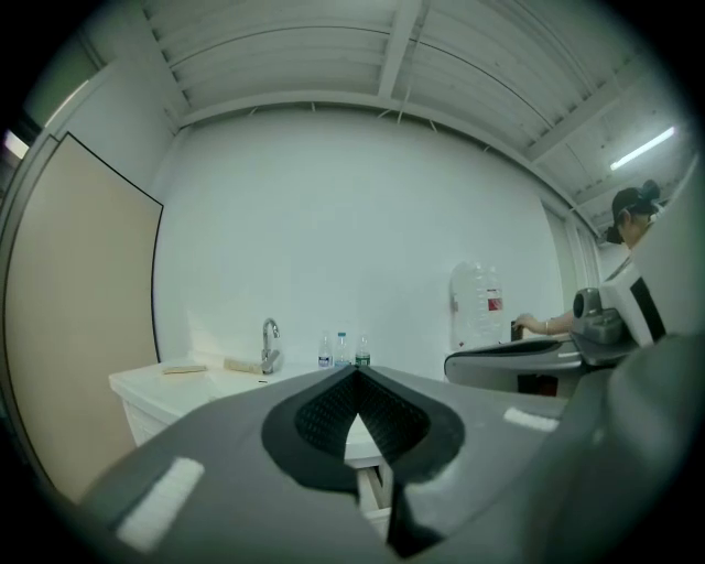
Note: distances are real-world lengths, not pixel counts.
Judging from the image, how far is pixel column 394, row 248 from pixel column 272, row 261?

649 mm

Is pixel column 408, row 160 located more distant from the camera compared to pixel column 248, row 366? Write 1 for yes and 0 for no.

1

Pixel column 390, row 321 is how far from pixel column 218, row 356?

914 mm

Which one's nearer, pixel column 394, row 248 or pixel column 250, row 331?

Pixel column 250, row 331

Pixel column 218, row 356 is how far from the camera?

676 mm

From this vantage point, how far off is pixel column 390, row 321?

822 mm

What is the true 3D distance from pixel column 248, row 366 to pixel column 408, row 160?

1584 mm

